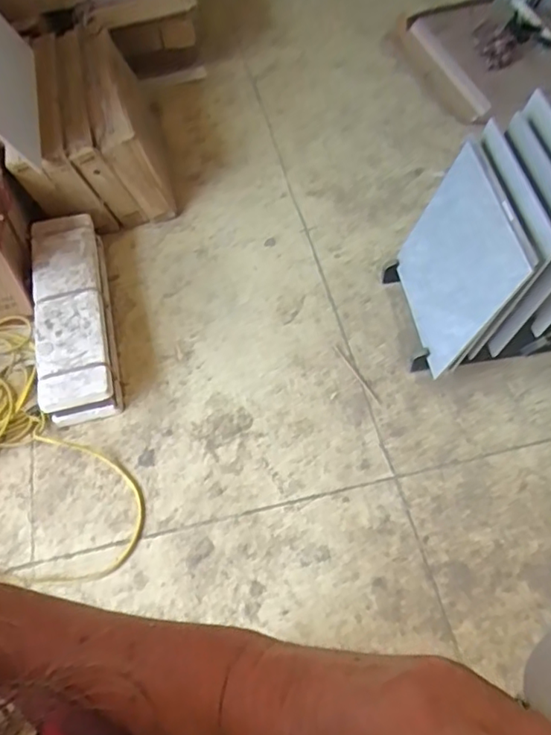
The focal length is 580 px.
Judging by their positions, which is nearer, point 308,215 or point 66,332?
point 66,332

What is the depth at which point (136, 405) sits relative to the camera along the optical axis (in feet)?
4.950

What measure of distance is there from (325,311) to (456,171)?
1.590 feet

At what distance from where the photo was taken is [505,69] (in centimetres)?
189.4

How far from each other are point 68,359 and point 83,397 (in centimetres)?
12.8

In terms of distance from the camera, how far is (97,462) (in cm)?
142.6

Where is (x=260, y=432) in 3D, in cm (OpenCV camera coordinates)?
(-3.8, 16.1, 143.0)

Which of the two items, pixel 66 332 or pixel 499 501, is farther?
pixel 66 332

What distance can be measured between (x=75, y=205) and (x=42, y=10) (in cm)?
56.3

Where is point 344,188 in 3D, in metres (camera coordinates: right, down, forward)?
(0.202, -0.525, 1.700)

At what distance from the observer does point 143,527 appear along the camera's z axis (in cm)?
134.6

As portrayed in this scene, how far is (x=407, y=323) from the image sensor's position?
1546 mm

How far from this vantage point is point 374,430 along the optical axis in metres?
1.411

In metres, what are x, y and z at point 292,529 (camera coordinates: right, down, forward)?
(0.040, 0.369, 1.323)

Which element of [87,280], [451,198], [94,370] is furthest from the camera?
[87,280]

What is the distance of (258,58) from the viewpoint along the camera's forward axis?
74.73 inches

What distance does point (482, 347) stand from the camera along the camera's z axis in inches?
53.88

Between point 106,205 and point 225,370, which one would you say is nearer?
point 225,370

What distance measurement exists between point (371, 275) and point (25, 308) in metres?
0.984

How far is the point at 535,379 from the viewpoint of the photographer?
4.775ft

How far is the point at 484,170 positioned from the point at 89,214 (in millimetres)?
1088

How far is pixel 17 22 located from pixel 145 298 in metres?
1.043

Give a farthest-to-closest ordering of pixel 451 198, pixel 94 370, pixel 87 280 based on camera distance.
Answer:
pixel 87 280
pixel 94 370
pixel 451 198
